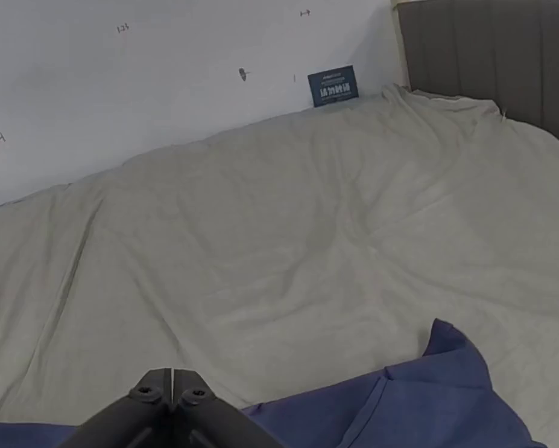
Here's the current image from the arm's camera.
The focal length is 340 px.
measured depth of the point at [190, 268] (mm) = 503
depth at the point at [373, 67] (mm) = 1184
the point at [6, 176] vs the point at [470, 207] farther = point at [6, 176]
estimated depth of the point at [137, 56] (mm) = 998
the point at [369, 123] depth value (mm) = 889
